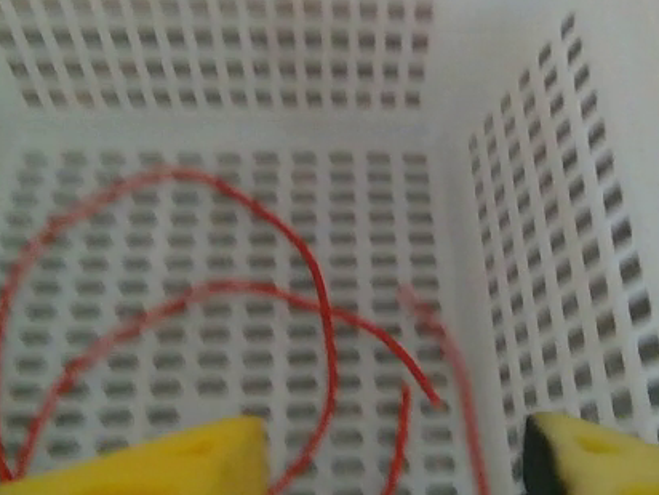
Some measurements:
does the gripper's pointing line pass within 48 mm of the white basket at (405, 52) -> Yes.
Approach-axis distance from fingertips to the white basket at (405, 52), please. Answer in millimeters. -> 182
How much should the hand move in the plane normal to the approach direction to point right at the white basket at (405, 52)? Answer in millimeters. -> right by 6, up by 22
